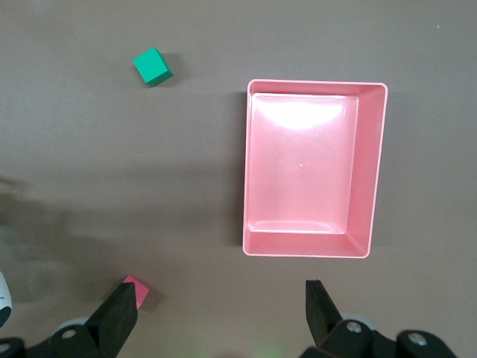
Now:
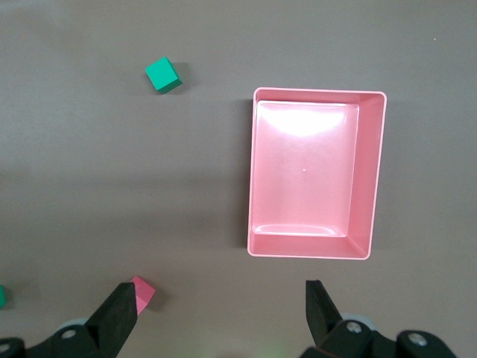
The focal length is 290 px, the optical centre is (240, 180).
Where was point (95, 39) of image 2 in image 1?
[81, 29]
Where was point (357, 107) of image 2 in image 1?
[356, 99]
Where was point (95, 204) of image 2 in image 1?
[85, 202]
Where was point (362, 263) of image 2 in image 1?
[362, 262]
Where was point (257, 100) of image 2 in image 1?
[252, 92]
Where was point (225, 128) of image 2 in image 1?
[218, 122]
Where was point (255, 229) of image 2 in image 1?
[250, 226]
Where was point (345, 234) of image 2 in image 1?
[344, 231]
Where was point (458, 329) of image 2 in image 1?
[460, 327]
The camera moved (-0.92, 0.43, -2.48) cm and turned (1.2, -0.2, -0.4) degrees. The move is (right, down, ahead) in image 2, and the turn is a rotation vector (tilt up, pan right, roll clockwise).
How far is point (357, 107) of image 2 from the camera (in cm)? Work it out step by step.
In image 1: (356, 99)
Lens distortion: small
Corrected for the turn = (356, 99) rotated by (-1.2, 0.2, 0.4) degrees = (357, 106)
Parallax in y = 106 - 107 = -1 px, too small to triangulate
Depth ≈ 60.9 cm
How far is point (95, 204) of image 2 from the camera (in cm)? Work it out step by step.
In image 1: (85, 202)
Lens distortion: small
Corrected for the turn = (85, 202) rotated by (-1.2, 0.2, 0.4) degrees = (86, 207)
Parallax in x = 86 - 95 = -9 px, too small to triangulate
Depth ≈ 66.2 cm
